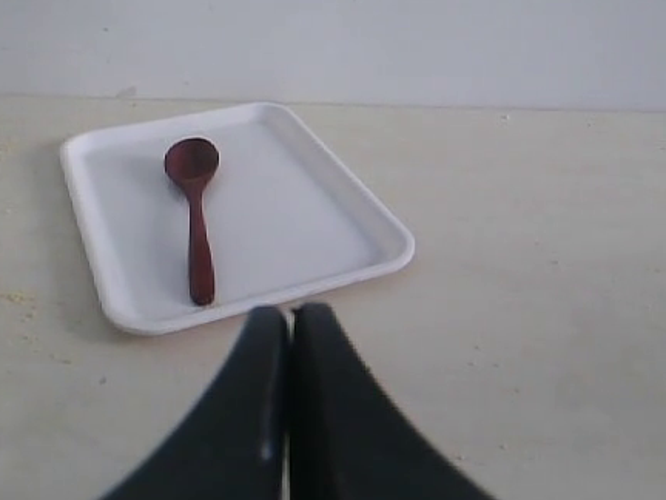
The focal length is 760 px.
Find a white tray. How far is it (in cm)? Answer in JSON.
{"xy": [296, 227], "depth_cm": 51.8}
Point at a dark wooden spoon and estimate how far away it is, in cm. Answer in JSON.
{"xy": [191, 158], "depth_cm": 57.5}
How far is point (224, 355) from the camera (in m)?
0.412
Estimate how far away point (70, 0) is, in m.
0.669
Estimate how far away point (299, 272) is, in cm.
47.3
